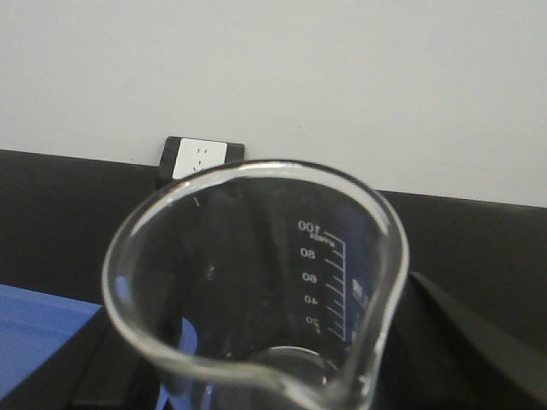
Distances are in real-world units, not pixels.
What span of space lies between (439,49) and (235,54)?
0.33m

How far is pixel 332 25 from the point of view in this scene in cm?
67.7

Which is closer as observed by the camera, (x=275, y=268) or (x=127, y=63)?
(x=275, y=268)

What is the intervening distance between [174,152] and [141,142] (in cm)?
9.1

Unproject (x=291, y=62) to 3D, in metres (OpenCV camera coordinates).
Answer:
(0.032, -0.217, 0.713)

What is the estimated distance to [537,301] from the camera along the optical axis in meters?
0.59

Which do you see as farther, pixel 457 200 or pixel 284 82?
pixel 457 200

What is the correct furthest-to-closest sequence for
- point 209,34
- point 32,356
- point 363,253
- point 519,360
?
point 209,34 > point 32,356 > point 363,253 > point 519,360

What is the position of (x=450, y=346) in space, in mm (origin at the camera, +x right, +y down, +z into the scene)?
(35, 30, 83)

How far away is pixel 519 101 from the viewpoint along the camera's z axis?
71.3cm

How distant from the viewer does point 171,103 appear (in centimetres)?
76.9

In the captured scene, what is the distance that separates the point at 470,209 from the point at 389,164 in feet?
0.55

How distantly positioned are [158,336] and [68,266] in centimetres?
54.3

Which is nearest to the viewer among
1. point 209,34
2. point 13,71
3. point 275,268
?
point 275,268

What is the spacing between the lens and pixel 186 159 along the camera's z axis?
76.1 centimetres

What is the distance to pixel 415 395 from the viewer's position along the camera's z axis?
7.6 cm

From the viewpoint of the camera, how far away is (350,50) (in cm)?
69.5

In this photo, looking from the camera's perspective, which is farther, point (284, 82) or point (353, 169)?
point (353, 169)

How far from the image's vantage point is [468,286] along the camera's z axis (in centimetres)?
60.0

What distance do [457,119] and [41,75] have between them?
74.2cm

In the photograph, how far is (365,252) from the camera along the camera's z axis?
0.345 ft

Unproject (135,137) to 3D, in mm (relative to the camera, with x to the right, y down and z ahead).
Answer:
(-263, -104, 811)

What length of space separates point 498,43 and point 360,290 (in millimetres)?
702
